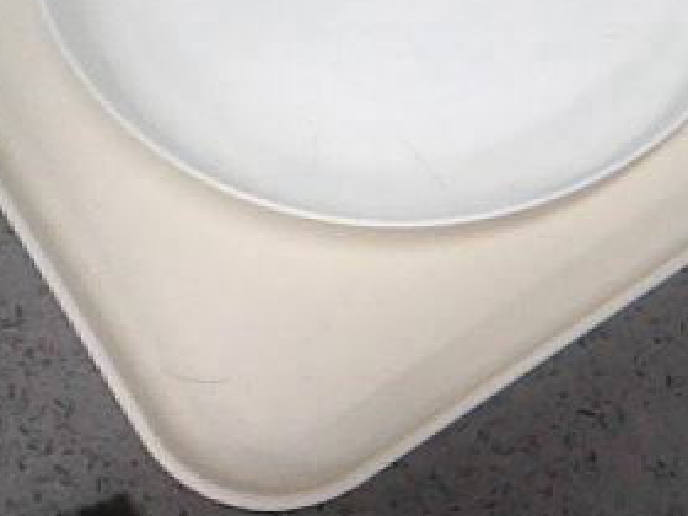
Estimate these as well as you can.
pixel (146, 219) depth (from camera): 29.4 cm
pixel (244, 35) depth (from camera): 31.0 cm
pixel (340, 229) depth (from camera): 28.9 cm
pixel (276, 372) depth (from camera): 27.7 cm
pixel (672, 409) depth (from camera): 26.6 cm
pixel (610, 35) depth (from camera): 30.2 cm
